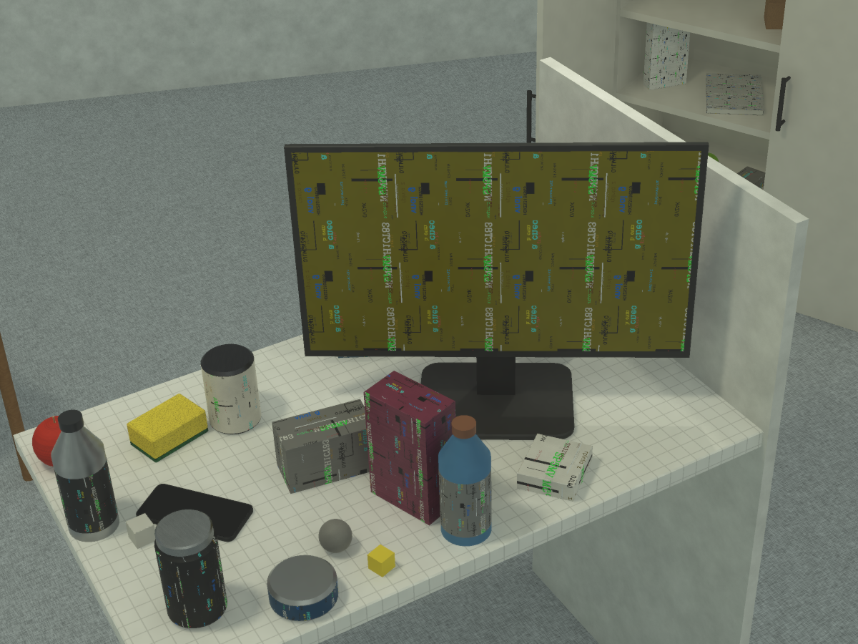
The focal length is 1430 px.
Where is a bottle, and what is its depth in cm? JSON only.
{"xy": [465, 485], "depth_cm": 175.6}
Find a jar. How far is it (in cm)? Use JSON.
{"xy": [190, 569], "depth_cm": 165.2}
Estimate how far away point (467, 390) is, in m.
2.06
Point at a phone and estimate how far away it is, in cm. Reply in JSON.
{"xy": [214, 506], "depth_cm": 187.8}
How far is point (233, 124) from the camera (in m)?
4.44
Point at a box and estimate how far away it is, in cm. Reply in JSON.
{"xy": [322, 446], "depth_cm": 188.1}
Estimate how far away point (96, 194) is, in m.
4.10
